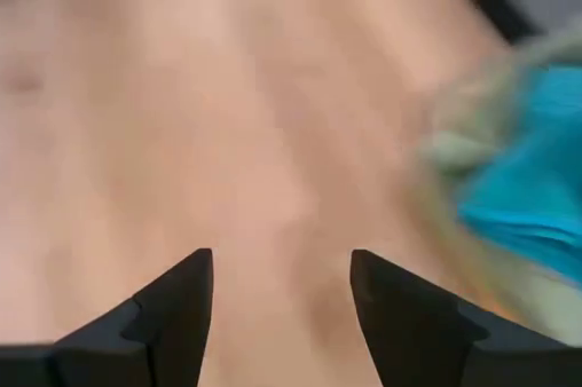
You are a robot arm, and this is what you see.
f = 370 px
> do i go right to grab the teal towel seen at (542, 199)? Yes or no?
yes
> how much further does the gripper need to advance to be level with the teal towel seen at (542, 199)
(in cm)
about 16.2 centimeters
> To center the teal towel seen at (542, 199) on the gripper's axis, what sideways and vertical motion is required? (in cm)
20.2 centimeters right, 3.7 centimeters down
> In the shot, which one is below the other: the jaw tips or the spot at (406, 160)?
the jaw tips
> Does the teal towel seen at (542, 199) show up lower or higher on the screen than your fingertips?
higher
